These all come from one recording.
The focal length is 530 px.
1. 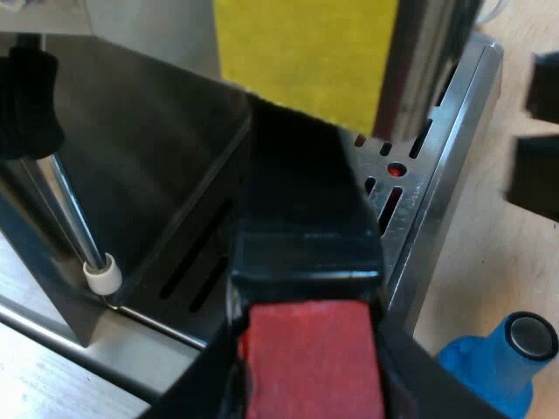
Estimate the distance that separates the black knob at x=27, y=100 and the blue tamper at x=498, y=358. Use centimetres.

I get 21.2 cm.

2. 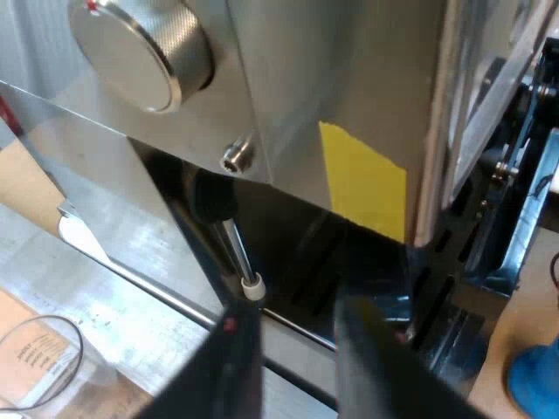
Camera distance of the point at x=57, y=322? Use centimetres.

29.6 cm or so.

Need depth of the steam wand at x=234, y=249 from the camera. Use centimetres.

Somewhere near 27.9 cm.

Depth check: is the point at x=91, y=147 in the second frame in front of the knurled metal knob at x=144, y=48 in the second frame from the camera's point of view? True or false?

False

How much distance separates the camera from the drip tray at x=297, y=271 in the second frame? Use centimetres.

35.1 cm, roughly.

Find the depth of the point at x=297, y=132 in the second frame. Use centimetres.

About 15.1 cm.

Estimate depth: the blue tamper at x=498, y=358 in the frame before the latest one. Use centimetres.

Roughly 23.9 cm.

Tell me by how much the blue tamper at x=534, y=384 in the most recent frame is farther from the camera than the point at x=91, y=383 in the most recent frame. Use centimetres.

Around 4.4 cm deeper.

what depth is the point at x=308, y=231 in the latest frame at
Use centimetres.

About 36.5 cm from the camera.

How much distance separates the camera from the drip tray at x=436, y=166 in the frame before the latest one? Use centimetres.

30.6 cm.

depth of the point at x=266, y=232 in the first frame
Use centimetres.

It's 9.0 cm away.

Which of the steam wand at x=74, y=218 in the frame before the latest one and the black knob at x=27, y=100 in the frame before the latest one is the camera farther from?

The steam wand, I'd say.

